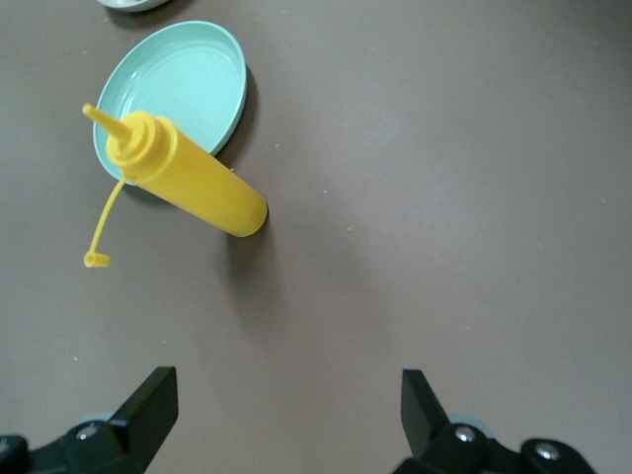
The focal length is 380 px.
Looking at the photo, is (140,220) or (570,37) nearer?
(570,37)

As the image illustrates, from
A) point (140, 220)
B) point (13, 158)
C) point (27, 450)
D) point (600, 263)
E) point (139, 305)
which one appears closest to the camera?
point (27, 450)

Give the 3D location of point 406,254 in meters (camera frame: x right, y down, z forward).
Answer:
(0.071, 0.013, 0.309)

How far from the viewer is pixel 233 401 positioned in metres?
0.324

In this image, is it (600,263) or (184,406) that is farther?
(184,406)

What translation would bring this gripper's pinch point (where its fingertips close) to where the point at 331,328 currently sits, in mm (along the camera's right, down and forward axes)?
(21, 14, 149)

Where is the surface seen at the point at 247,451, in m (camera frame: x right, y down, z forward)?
(-0.058, 0.174, 0.309)

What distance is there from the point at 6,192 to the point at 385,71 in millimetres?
506

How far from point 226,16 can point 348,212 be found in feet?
0.977

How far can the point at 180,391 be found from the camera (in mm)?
343

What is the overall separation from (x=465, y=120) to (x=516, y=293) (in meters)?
0.148

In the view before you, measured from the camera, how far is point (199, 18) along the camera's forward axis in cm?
46.3

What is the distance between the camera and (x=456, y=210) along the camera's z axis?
305 millimetres

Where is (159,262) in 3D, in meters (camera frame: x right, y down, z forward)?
(-0.162, 0.024, 0.388)

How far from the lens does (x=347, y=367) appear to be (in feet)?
0.987

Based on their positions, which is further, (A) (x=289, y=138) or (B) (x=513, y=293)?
(A) (x=289, y=138)

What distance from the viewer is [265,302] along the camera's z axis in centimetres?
33.7

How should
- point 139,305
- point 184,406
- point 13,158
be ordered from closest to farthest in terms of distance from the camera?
1. point 184,406
2. point 139,305
3. point 13,158

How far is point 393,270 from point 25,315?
0.420 meters

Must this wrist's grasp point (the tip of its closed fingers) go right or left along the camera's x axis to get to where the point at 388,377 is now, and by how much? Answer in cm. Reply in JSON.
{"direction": "right", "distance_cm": 6.4}

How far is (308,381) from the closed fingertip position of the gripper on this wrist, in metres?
0.154

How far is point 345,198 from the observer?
0.338 metres

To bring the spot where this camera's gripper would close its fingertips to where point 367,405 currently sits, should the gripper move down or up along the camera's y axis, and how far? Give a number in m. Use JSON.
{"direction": "down", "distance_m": 0.067}

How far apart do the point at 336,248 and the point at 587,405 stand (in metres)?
0.206

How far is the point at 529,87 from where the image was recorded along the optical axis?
1.017ft

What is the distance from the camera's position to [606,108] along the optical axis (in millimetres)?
288

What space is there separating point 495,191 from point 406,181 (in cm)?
7.0
